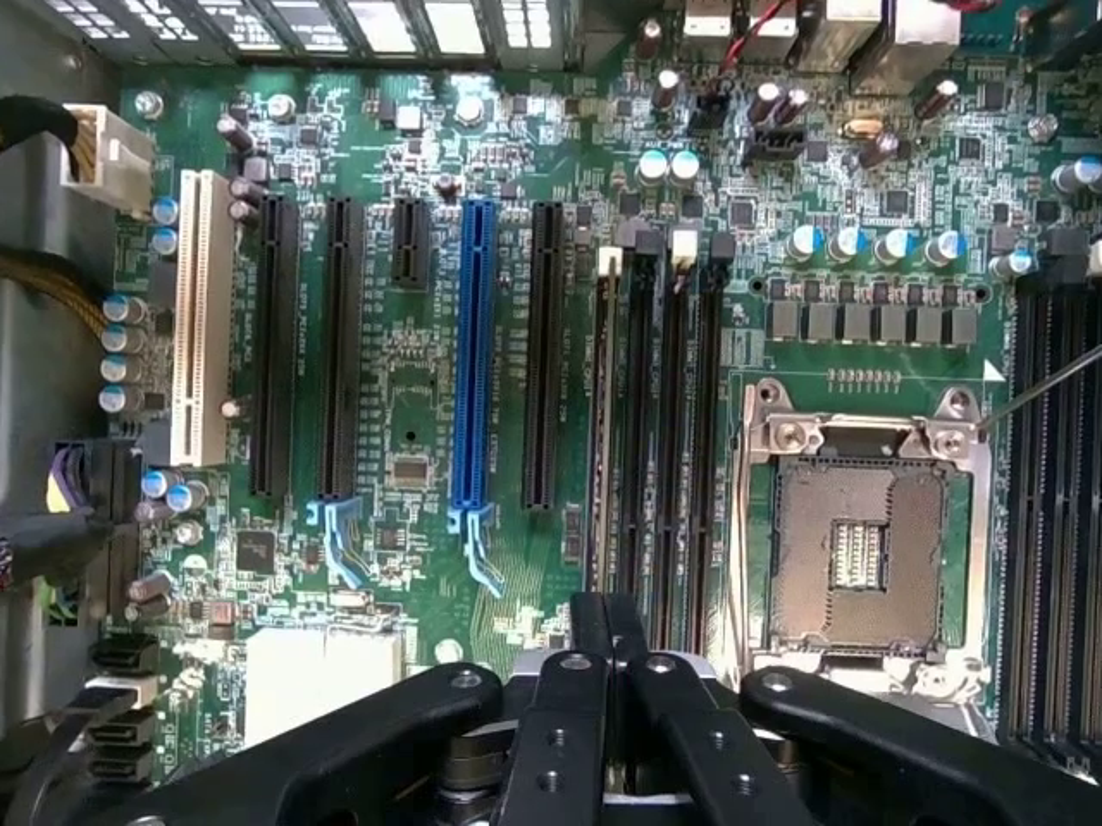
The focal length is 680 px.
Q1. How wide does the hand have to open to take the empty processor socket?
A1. About 4.9 cm.

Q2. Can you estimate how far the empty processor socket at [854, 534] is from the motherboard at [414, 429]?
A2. About 13.6 cm.

